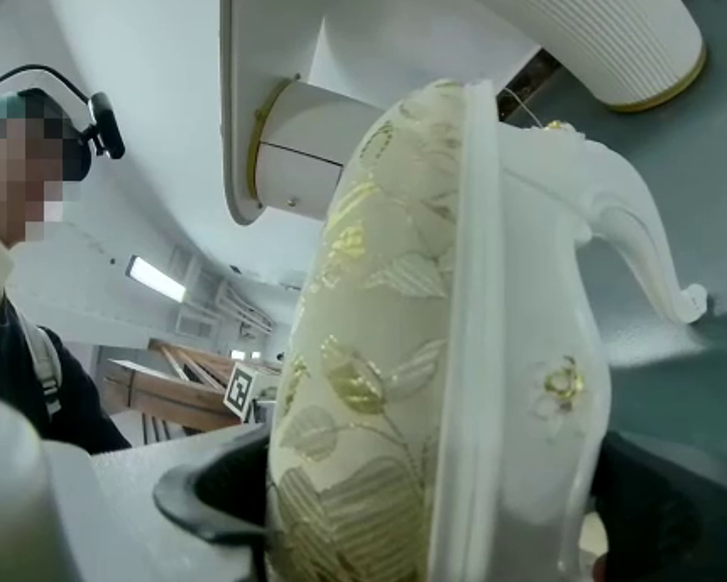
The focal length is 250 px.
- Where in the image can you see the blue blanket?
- I can't tell, because I don't see any blue blanket.
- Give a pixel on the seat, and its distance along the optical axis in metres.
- (398, 383), 0.065 m
